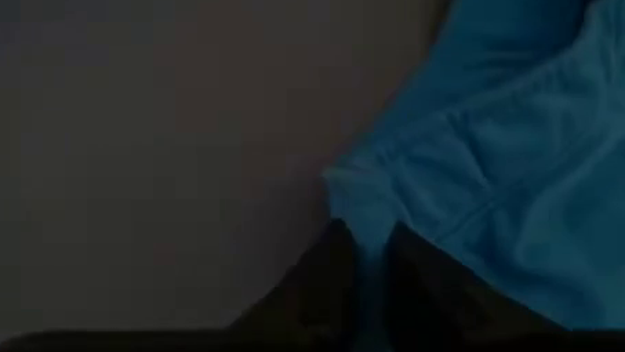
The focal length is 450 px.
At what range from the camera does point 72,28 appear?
0.512ft

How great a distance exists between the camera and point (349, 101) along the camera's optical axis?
162mm

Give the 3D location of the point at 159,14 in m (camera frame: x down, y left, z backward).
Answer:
(-0.057, 0.054, -0.159)

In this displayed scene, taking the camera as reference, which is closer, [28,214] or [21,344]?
[21,344]

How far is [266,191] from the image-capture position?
0.157m

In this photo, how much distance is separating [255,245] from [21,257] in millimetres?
75

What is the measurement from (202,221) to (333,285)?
0.303 feet

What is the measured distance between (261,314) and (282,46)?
0.387 ft

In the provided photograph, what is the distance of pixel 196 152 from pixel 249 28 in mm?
48

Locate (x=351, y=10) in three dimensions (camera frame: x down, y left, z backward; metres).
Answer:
(-0.062, -0.014, -0.164)

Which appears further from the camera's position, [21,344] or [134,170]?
[134,170]

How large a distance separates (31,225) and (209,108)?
0.069m

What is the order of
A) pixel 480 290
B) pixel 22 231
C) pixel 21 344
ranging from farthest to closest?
pixel 22 231
pixel 480 290
pixel 21 344

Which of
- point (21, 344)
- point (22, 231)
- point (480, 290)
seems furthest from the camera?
point (22, 231)

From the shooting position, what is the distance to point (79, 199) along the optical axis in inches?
5.98

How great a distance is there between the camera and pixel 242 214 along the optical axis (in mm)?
156

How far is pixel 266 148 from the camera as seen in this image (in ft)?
0.519

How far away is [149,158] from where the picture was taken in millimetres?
155

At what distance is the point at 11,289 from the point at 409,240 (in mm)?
132

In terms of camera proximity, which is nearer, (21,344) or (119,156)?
(21,344)

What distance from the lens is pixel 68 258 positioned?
0.493ft

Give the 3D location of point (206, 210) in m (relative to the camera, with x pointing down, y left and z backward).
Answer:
(0.012, 0.036, -0.155)

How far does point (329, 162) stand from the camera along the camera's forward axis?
15.9cm
